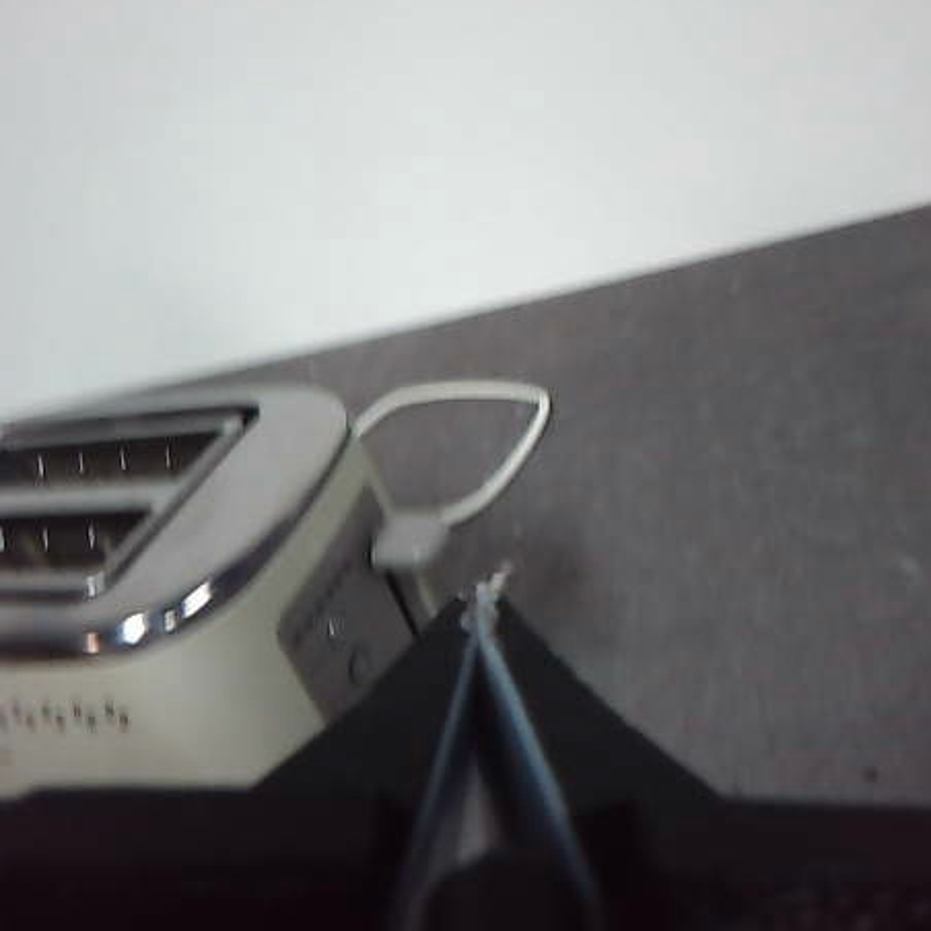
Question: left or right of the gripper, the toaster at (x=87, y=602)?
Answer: left

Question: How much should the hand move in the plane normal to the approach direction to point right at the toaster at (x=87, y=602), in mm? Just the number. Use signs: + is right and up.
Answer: -131, -87

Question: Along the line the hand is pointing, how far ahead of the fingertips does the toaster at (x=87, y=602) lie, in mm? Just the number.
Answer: 146

